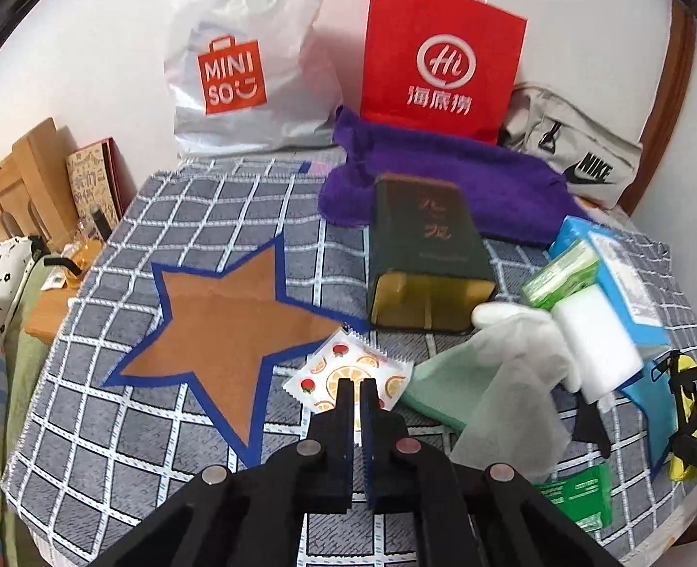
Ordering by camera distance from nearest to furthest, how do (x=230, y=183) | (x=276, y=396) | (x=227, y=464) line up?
1. (x=227, y=464)
2. (x=276, y=396)
3. (x=230, y=183)

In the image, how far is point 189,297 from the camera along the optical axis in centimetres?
21.7

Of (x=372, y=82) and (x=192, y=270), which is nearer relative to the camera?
(x=192, y=270)

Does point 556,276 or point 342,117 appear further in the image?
point 342,117

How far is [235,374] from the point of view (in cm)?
17.9

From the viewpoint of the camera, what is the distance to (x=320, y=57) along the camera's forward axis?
0.307 metres

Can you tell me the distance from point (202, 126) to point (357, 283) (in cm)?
31.9

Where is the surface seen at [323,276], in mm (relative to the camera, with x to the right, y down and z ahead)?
(-20, -5, 240)

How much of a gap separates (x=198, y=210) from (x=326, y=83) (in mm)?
234

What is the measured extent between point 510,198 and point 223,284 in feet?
1.203

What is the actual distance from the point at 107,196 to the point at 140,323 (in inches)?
22.35

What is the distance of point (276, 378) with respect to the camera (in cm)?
18.1

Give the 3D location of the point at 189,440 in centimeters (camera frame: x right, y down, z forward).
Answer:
(-9.9, 9.3, 14.7)

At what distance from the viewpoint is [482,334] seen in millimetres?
167

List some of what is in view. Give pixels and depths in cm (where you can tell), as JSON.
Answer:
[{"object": "red bag", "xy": [440, 63], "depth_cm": 32.7}, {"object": "grey checked cloth", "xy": [202, 215], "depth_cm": 29.1}, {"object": "white cloth", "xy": [520, 362], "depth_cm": 15.7}, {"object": "fruit-print packet", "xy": [347, 370], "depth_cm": 18.6}, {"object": "green cloth", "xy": [437, 382], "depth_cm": 17.1}, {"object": "purple towel", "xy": [457, 176]}]

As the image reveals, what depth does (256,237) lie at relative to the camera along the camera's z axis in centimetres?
27.3

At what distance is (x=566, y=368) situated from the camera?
0.511ft

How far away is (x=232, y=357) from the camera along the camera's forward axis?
0.616ft
